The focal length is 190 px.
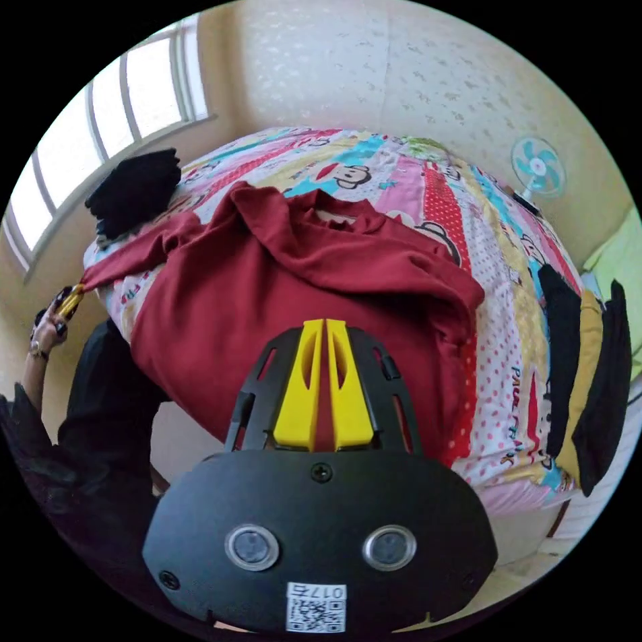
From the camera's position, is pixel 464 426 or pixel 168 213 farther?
pixel 168 213

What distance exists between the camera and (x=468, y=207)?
0.35 meters

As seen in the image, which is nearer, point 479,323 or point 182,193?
point 479,323

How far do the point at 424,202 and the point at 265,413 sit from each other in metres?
0.49

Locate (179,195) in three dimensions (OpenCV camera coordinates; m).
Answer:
(-0.462, -0.416, 0.436)

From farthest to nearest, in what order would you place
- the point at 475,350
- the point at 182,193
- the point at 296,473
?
the point at 182,193
the point at 475,350
the point at 296,473

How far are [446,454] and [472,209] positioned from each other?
1.806ft

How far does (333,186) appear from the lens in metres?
0.37

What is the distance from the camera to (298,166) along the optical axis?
43.6 cm

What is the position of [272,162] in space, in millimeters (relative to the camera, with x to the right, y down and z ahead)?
(-152, -499, 465)

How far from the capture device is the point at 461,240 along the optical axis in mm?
283

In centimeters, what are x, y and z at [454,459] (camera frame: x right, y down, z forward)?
(12.5, 12.7, 12.0)

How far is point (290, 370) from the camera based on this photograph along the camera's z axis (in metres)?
0.08

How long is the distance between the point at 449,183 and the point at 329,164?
393 mm

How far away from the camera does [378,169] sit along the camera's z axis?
1.473 ft

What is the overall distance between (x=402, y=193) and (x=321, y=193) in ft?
0.71

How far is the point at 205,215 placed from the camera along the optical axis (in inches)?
12.73

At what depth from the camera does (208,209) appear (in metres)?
0.34

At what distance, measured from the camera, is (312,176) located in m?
0.40

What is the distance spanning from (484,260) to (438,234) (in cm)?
9.9

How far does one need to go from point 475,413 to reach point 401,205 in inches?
15.26

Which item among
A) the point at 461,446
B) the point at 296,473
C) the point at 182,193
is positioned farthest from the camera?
the point at 182,193

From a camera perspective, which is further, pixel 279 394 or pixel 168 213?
pixel 168 213
